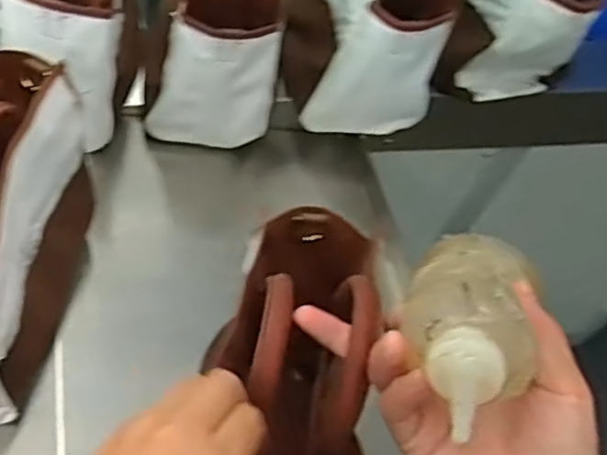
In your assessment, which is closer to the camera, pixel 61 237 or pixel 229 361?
pixel 229 361

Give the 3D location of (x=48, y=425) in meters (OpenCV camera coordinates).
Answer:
(-0.210, 0.165, 0.541)

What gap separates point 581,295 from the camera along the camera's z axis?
1425mm

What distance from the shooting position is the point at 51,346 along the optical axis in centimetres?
56.6

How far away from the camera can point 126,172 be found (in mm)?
701

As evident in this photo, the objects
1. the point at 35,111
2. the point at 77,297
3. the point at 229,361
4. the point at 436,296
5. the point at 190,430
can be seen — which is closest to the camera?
the point at 190,430

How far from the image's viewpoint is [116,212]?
2.227ft

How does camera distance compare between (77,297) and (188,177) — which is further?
(188,177)

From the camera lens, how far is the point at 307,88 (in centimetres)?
77.6

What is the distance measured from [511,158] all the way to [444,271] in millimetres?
653

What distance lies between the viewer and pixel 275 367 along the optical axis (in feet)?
1.215

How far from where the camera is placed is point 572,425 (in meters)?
0.355

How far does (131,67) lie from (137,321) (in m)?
0.290

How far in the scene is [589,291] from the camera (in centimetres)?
140.6

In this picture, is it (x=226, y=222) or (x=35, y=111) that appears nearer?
(x=35, y=111)

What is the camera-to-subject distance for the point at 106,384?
0.633 meters

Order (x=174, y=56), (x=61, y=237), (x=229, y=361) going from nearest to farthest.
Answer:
(x=229, y=361), (x=61, y=237), (x=174, y=56)

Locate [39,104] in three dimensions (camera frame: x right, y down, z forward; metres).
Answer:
(-0.193, -0.092, 0.475)

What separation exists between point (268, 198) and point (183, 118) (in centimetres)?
16.1

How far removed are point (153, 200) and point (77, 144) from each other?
0.171m

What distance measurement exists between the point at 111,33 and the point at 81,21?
0.099 ft

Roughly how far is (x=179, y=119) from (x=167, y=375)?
0.892 feet

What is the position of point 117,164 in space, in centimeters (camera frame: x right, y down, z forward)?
(-19.7, -6.6, 70.1)
